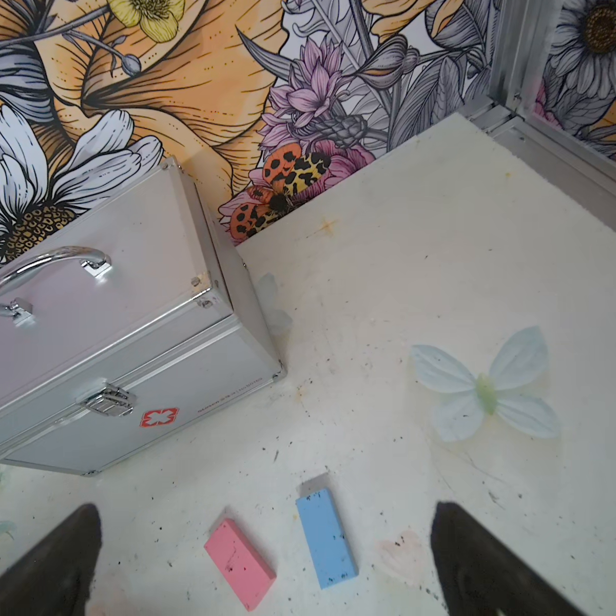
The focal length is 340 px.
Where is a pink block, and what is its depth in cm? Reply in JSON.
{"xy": [237, 559], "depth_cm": 28.7}
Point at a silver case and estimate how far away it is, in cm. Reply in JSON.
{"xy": [161, 332], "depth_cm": 24.1}
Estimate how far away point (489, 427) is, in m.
0.275
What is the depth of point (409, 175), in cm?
40.7
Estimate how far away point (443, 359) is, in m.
0.309
